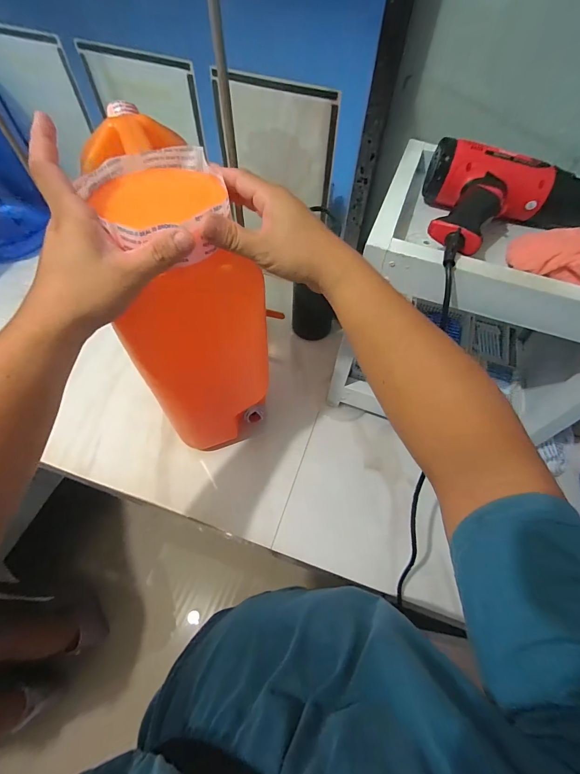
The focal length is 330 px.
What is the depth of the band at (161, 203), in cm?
30.8
